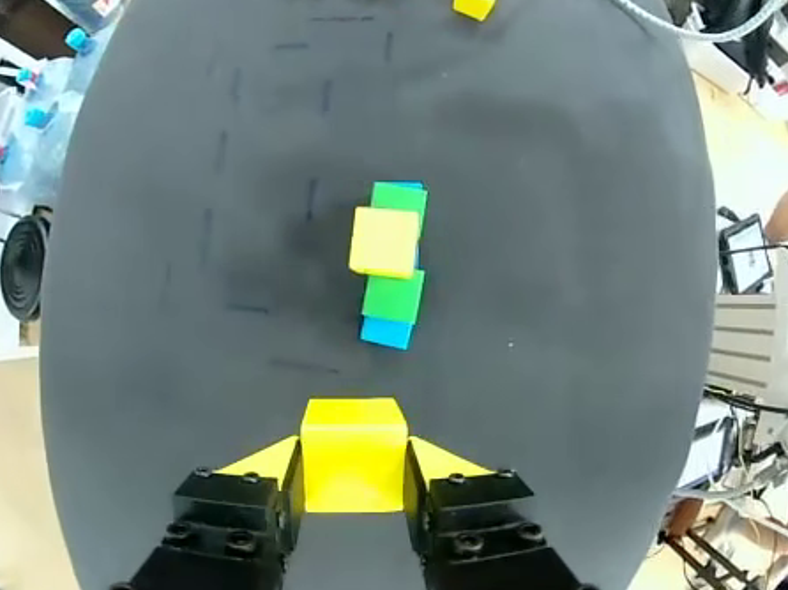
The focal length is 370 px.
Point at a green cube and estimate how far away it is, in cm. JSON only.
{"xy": [393, 297], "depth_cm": 20.0}
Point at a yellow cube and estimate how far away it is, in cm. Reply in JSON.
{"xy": [384, 235], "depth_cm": 17.4}
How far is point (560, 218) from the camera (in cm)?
24.6
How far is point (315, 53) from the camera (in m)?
0.269
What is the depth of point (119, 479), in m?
0.287
